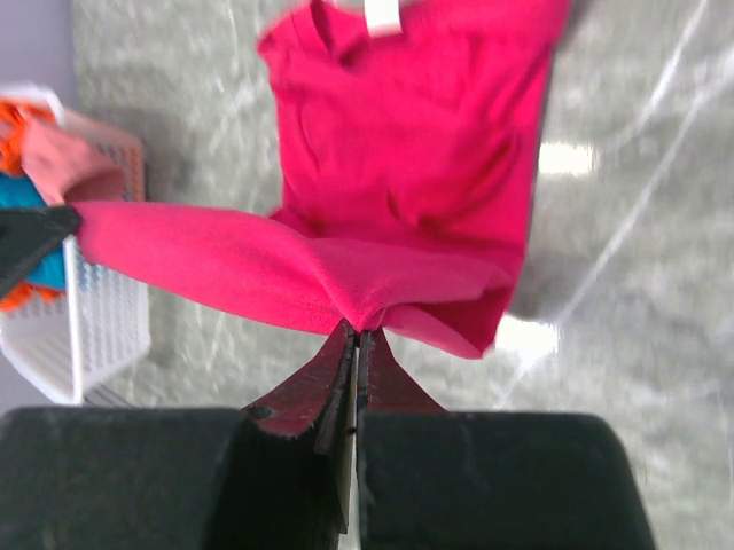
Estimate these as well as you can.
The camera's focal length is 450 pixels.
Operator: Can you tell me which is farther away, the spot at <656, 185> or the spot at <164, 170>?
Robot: the spot at <164, 170>
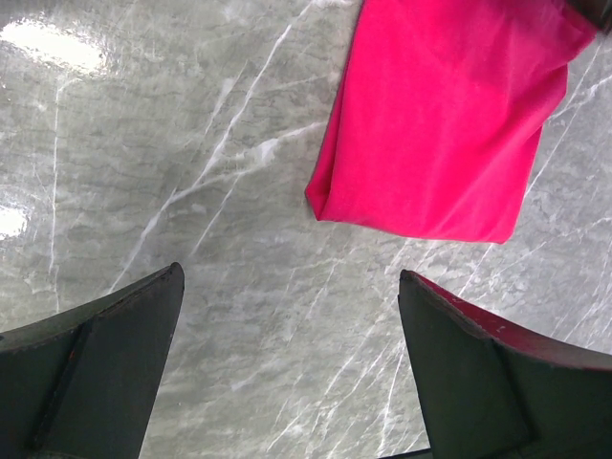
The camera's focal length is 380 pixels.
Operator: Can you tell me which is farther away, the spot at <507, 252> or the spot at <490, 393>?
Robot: the spot at <507, 252>
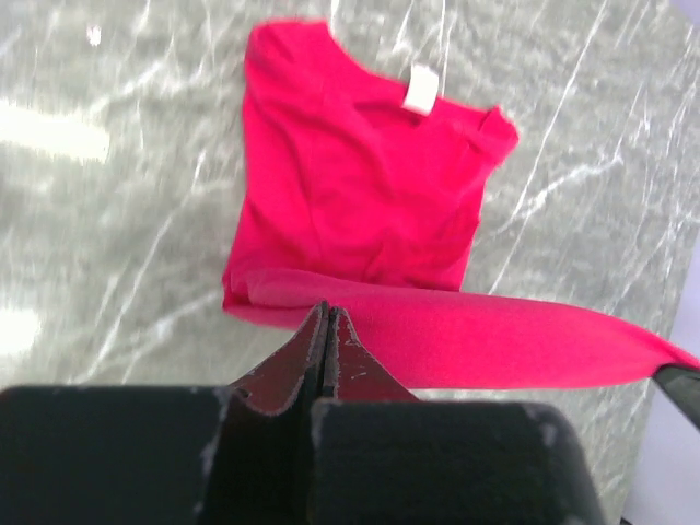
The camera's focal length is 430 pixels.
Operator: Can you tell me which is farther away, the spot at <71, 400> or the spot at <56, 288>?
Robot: the spot at <56, 288>
